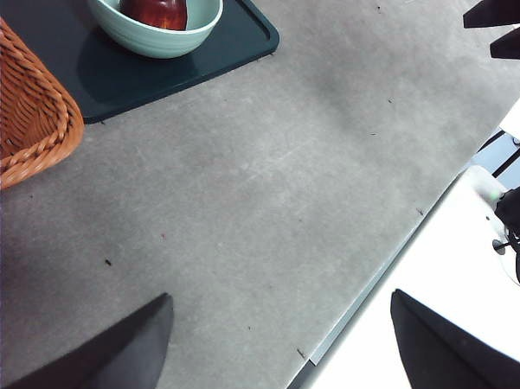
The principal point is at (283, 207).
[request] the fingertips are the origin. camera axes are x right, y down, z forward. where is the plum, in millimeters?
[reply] -108, -195, 212
